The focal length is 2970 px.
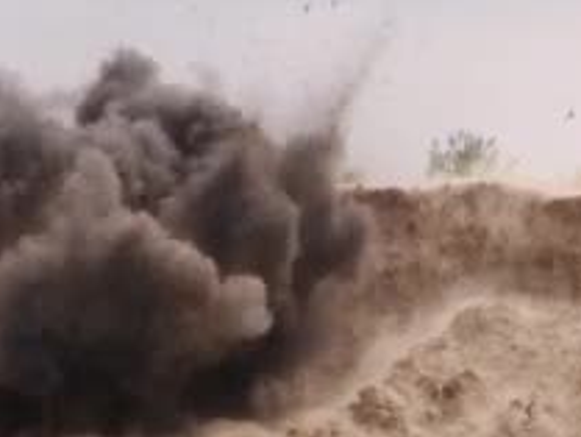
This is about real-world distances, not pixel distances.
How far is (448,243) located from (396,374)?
2060mm

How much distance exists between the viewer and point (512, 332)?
74.5 feet

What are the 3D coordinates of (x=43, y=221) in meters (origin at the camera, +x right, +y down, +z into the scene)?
(-1.83, 0.02, 21.97)

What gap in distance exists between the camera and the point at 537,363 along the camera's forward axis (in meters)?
22.2

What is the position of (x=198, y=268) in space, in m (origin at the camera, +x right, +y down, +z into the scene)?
(-0.67, 0.36, 21.59)

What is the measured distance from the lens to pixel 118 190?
21.8 meters

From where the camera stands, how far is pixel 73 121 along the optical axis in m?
23.7

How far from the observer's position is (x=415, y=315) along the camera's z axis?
2372 centimetres

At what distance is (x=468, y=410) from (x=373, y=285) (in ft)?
7.97

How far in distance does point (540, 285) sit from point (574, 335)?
89 cm

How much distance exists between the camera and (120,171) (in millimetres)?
22579

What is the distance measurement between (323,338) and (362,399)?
1.44m

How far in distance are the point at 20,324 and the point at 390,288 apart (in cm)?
379

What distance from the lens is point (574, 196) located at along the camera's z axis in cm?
2361

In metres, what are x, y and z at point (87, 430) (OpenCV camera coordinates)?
(-1.46, 1.52, 21.43)

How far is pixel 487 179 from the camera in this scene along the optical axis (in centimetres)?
2439

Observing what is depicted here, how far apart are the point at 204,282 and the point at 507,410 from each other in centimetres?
240

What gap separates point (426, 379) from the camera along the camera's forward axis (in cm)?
2221
